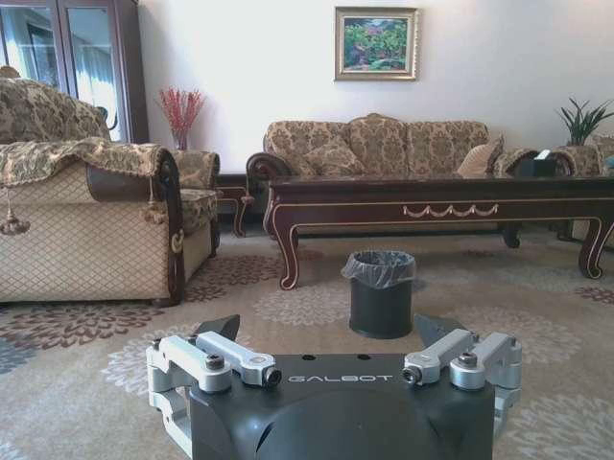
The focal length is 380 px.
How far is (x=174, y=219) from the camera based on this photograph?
155.9 centimetres

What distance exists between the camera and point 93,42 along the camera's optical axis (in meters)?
3.083

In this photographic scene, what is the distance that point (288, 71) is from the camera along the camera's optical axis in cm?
355.2

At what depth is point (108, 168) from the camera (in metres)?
1.305

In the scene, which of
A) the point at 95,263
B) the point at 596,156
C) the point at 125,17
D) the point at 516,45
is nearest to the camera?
the point at 95,263

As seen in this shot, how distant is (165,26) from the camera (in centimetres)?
341.5

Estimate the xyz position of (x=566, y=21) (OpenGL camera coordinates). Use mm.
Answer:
(2458, 2051, -3582)

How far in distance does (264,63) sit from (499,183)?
261.1 centimetres

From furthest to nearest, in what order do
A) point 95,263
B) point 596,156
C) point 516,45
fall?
point 516,45
point 596,156
point 95,263

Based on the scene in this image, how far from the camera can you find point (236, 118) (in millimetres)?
3616

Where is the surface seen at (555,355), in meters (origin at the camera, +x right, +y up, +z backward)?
(0.759, -0.367, -1.154)

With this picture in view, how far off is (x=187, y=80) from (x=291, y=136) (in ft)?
3.755

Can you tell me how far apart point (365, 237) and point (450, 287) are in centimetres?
122.8

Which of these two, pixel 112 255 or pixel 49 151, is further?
pixel 112 255

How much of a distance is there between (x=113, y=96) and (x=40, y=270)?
7.296 ft

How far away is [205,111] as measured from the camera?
3.588 m

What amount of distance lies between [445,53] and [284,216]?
2866mm

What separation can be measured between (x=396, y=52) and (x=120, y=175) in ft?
10.143

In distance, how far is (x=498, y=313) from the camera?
4.832 feet

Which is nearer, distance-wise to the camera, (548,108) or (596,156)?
(596,156)

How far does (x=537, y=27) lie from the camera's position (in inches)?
140.87

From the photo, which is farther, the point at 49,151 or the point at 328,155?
the point at 328,155

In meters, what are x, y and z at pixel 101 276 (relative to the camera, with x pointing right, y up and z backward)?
(-0.834, -0.163, -1.509)
